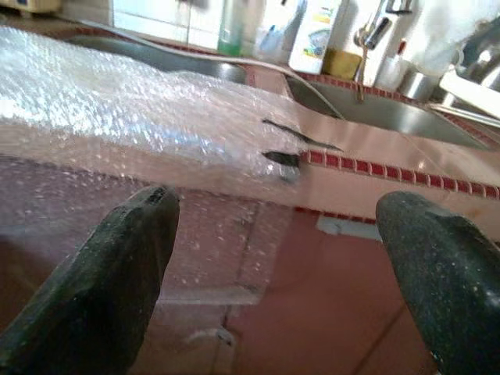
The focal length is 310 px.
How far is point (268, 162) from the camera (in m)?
0.342
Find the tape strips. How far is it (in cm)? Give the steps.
Location: (283, 158)
Edges: (263, 155), (299, 161)
Apparent size = √((299 - 263)² + (161 - 155)²) = 36 px
True size ≈ 4.2 cm
Distance = focal length × true size / apparent size = 310 × 4.2 / 36 = 36.2 cm
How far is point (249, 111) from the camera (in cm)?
39.8
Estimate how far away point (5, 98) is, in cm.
32.6
